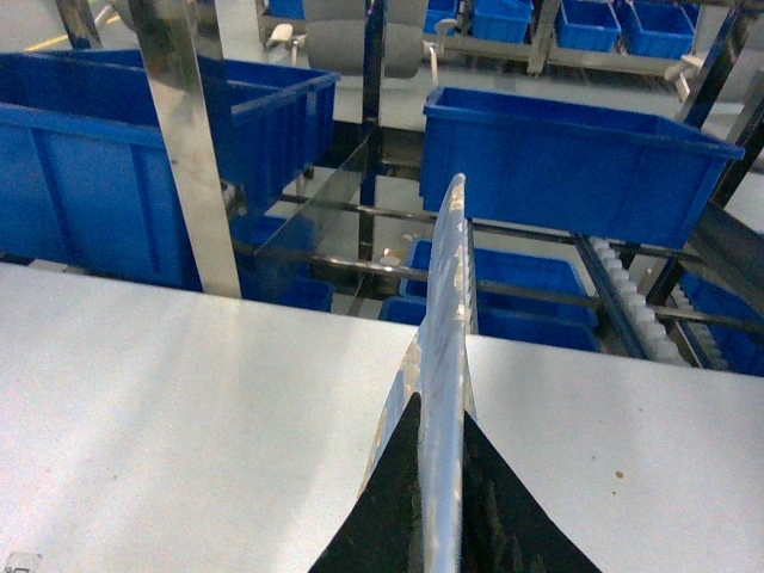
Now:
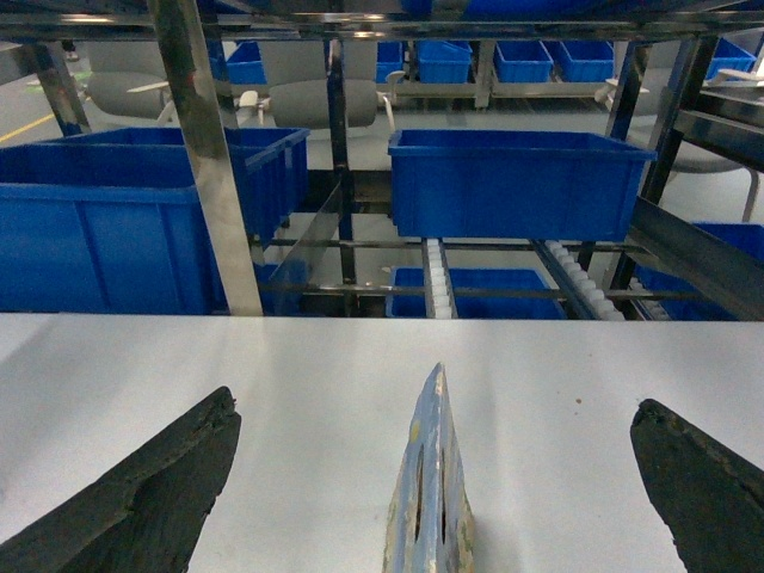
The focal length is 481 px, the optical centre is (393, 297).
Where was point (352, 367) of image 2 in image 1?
[337, 382]
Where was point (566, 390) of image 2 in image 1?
[604, 456]
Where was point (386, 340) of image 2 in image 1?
[384, 352]
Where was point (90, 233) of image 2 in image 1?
[49, 168]
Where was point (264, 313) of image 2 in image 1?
[242, 294]
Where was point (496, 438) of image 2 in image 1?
hidden
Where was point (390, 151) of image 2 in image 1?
[426, 110]
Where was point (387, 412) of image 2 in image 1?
[370, 453]
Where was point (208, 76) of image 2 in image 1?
out of view
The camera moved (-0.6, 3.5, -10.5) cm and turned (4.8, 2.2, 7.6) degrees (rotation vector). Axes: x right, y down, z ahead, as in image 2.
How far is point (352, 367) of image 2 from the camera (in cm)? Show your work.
Same point in image 1: (337, 382)
Lens distortion: small
Corrected for the turn = (337, 382) rotated by (-4.8, -2.2, -7.6) degrees = (332, 433)
Shift in y = 433 − 367 = 66 px
Pixels from centre = 433 − 297 = 136 px
Depth = (focal length × move down − pixels from centre × move ahead) ÷ shift = (481 × 3.5 − 136 × (-10.5)) ÷ 66 = (1683.5 − (-1428)) ÷ 66 = 3111.5 ÷ 66 = 47.1 cm
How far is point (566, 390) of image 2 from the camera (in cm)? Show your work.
Same point in image 1: (604, 456)
Lens distortion: small
Corrected for the turn = (604, 456) rotated by (-4.8, -2.2, -7.6) degrees = (610, 470)
Shift in y = 470 − 390 = 80 px
Pixels from centre = 470 − 297 = 173 px
Depth = (focal length × move down − pixels from centre × move ahead) ÷ shift = (481 × 3.5 − 173 × (-10.5)) ÷ 80 = (1683.5 − (-1816.5)) ÷ 80 = 3500 ÷ 80 = 43.8 cm
